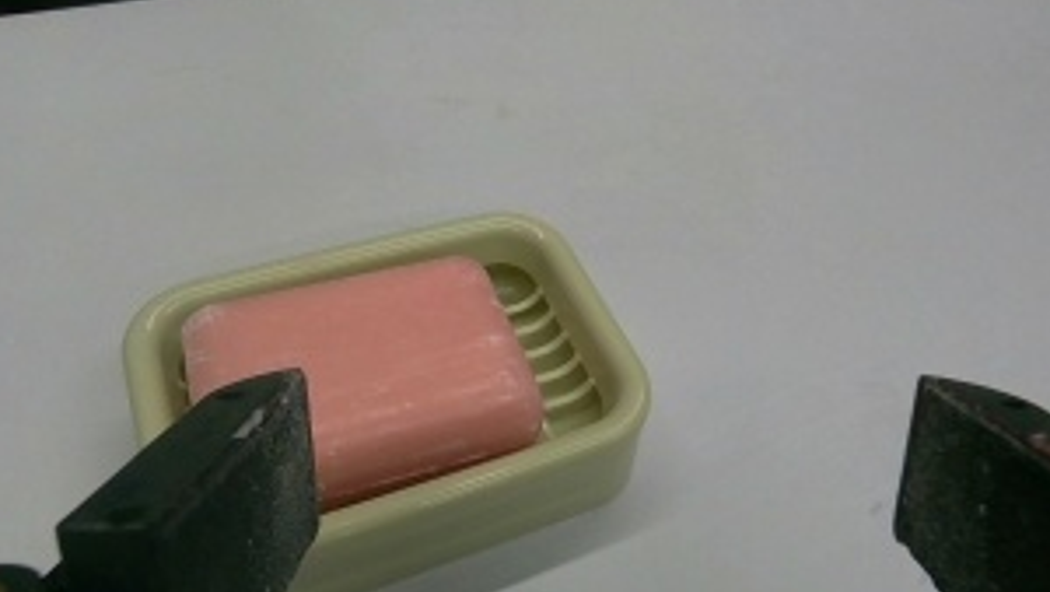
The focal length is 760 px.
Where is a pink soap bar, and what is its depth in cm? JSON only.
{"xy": [393, 334], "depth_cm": 18.0}
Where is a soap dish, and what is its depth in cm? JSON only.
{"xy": [442, 520], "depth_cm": 17.8}
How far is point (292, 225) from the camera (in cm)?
25.9
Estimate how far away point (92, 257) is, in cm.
24.2
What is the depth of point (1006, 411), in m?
0.080
